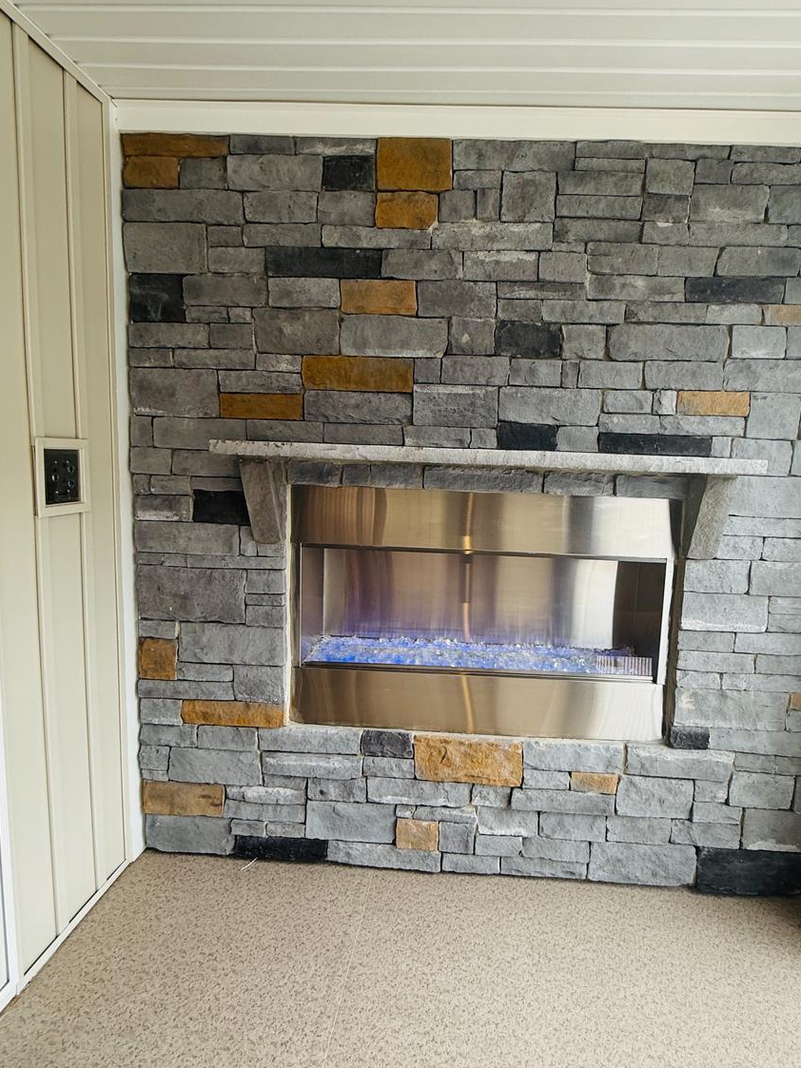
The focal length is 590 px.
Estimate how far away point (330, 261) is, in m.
1.816
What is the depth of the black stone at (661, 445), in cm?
183.8
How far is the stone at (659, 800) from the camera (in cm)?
199.7
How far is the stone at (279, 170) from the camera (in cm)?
179.4
